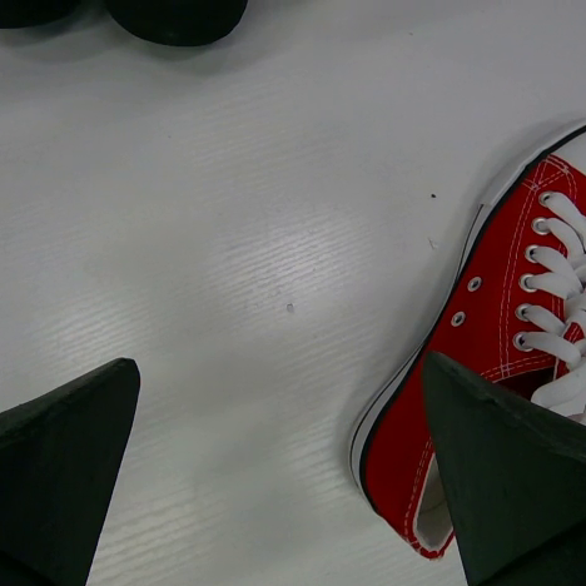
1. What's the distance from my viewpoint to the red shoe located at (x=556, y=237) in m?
0.24
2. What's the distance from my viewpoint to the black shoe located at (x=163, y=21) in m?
0.23
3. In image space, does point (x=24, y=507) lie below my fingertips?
yes
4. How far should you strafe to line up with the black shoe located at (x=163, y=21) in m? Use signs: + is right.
-0.05
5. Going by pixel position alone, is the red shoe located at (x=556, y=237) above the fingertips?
yes
